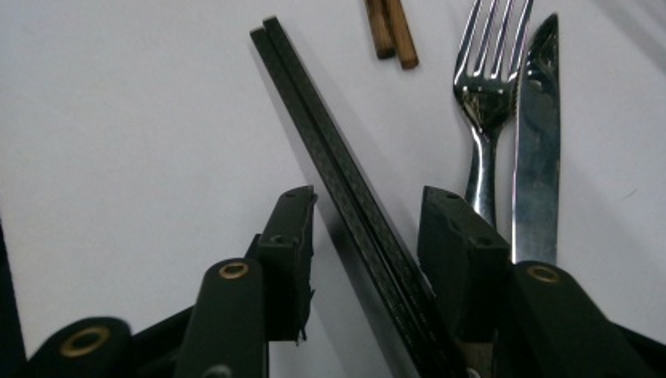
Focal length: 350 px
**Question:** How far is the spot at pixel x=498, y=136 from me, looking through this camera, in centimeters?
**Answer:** 12.0 cm from the camera.

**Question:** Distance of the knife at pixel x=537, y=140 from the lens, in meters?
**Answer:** Roughly 0.116 m from the viewpoint.

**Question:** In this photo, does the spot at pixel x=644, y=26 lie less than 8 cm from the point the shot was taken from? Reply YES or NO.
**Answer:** NO.

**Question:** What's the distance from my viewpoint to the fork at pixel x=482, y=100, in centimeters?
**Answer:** It's 12.4 cm away.

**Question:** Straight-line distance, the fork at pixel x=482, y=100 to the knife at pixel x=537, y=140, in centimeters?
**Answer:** About 2.3 cm.

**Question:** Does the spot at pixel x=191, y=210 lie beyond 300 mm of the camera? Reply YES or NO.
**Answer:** NO.

